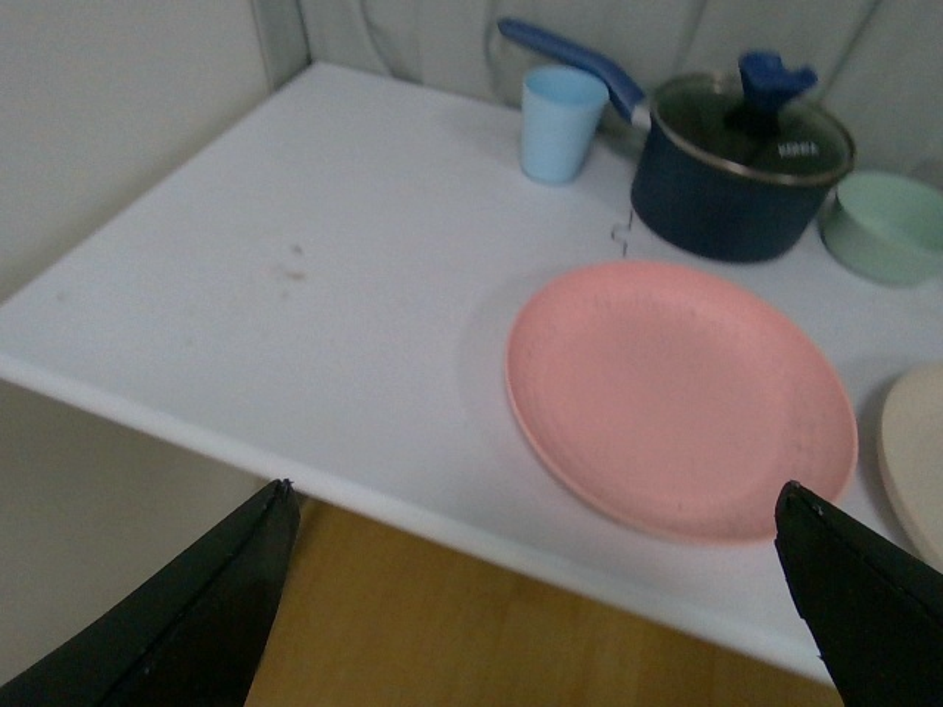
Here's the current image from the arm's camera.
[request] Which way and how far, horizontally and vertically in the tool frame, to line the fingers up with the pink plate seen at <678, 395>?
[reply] right: 135 millimeters / down: 155 millimeters
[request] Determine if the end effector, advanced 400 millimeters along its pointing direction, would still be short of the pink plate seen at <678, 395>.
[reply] no
